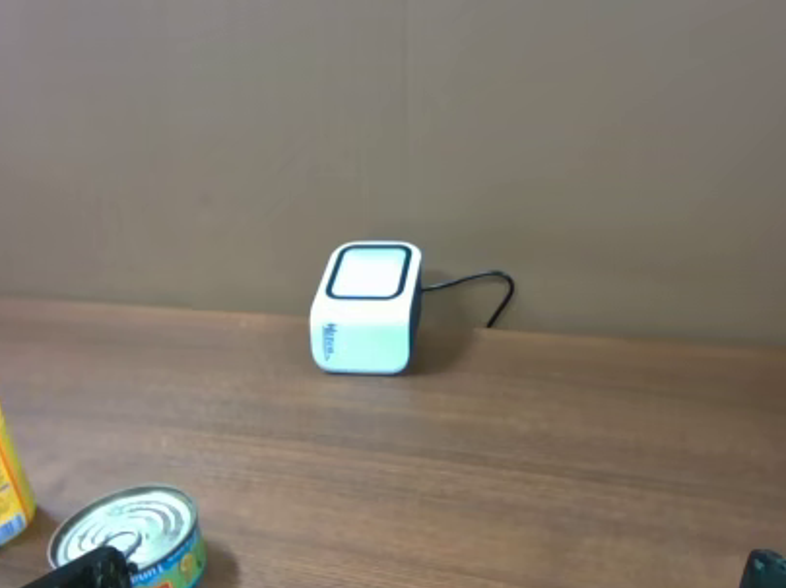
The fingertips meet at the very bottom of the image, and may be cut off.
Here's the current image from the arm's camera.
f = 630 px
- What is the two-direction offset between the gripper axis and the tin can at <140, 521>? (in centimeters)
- left: 16.4 centimeters / down: 16.0 centimeters
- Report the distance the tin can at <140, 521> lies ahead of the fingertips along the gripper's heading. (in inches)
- 7.9 inches
